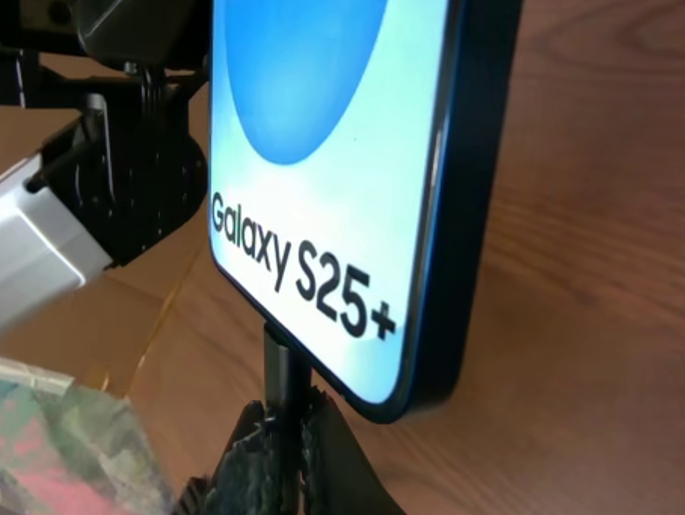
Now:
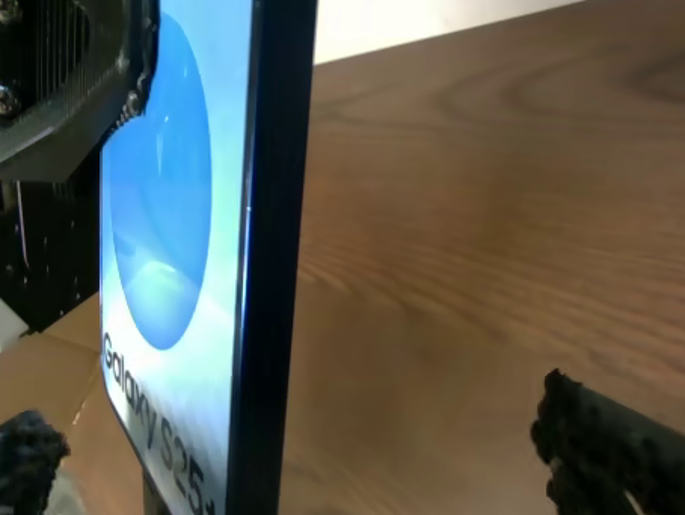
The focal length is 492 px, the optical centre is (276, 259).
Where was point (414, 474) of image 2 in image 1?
[484, 439]
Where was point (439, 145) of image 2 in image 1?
[534, 95]
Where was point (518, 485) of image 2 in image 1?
[602, 459]
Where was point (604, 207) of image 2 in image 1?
out of view
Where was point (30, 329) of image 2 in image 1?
[114, 263]
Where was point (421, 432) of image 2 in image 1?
[495, 397]
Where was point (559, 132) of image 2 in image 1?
[683, 78]
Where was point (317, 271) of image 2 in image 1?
hidden
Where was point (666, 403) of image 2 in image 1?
out of view
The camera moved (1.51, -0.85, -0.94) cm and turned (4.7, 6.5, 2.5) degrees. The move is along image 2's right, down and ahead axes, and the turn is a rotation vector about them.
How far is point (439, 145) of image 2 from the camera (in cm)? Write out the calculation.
Same point in image 1: (534, 95)
Lens distortion: small
Without the rotation = (534, 95) rotated by (-4.7, -6.5, -2.5) degrees = (456, 137)
Shift in x = 456 - 439 = 17 px
Pixels from centre = 456 - 276 = 180 px
Depth = (focal length * move right - pixels from centre * move ahead) / shift = (492 * 1.51 - 180 * (-0.94)) / 17 = (742.92 - (-169.2)) / 17 = 912.12 / 17 = 53.7 cm
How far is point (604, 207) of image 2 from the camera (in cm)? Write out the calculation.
Same point in image 1: out of view, so can't triangulate
Depth by eye: about 38.4 cm
